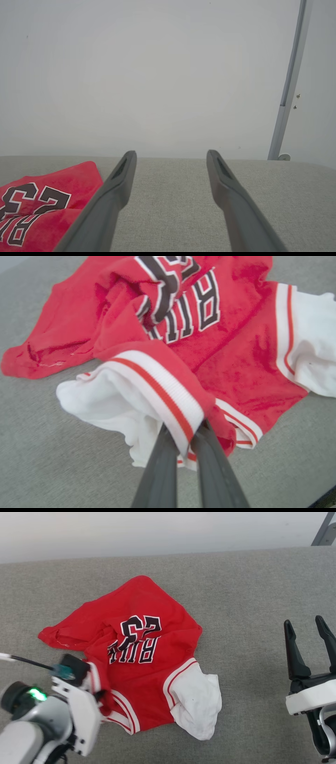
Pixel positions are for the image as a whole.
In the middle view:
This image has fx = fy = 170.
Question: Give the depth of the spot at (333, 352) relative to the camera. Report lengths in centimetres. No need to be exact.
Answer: Depth: 13 cm.

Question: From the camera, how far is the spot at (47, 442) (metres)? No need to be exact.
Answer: 0.19 m.

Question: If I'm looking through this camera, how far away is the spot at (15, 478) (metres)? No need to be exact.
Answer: Maybe 0.19 m.

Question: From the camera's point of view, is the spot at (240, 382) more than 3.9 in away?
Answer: yes

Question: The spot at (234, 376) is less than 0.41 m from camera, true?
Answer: yes

